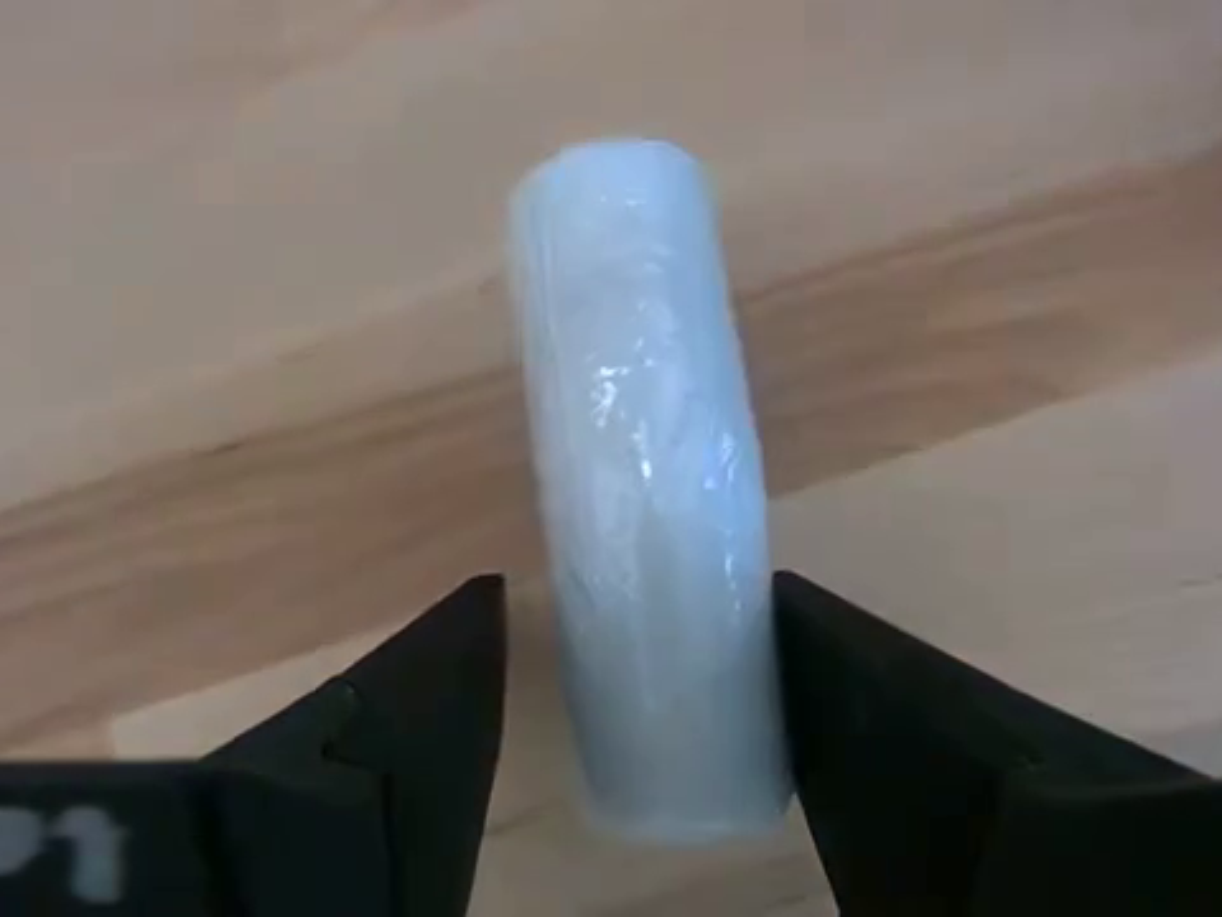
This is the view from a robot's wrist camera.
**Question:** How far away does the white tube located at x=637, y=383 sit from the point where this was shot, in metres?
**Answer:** About 0.095 metres from the camera.

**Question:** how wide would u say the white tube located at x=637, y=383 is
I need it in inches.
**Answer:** I'd put it at 1.0 inches.

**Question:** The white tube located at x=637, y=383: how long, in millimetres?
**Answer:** Around 83 millimetres, longest side.

